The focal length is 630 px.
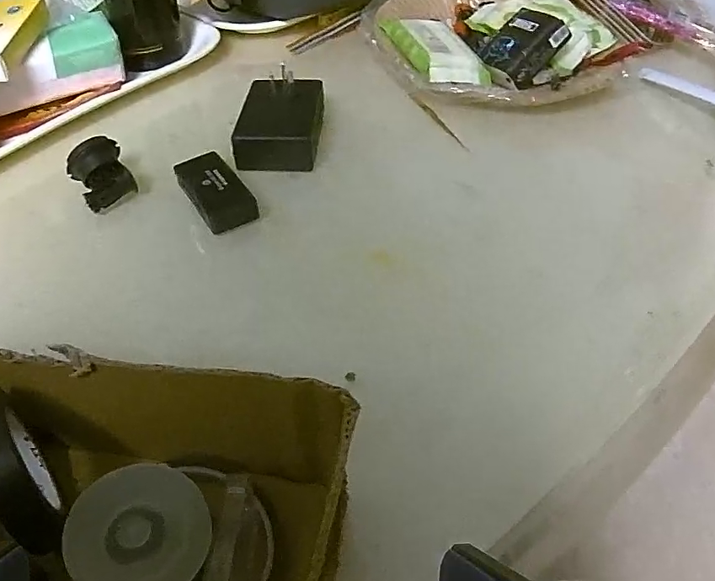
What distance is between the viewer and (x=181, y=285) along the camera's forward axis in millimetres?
352

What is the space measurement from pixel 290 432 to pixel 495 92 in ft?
1.121

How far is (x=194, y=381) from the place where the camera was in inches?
8.65

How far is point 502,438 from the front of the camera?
0.287 m

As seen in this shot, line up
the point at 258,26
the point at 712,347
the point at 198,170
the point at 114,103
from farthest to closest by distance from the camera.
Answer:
the point at 258,26, the point at 114,103, the point at 198,170, the point at 712,347

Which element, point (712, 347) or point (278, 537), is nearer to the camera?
point (278, 537)

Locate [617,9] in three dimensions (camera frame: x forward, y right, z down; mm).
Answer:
(577, 281, -300)

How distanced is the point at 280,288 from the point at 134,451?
5.04 inches

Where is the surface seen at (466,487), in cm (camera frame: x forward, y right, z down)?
(26.9, 5.0, 8.5)

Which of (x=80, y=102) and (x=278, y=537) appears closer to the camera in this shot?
(x=278, y=537)

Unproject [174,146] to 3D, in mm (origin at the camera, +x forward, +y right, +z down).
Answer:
(451, -132, -111)

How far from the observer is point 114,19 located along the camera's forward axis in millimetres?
500

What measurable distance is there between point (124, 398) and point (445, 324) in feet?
0.563

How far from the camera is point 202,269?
0.361 meters

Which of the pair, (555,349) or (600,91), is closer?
(555,349)

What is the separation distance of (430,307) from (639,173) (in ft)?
0.719

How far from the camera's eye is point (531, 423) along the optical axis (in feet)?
0.958

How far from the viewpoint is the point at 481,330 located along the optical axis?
33.0 cm

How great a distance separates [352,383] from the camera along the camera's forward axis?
0.306m

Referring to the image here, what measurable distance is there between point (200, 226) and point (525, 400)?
8.69 inches

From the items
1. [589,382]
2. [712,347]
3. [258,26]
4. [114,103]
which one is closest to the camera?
[589,382]

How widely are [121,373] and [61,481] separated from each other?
3.11 inches

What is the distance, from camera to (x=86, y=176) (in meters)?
0.395
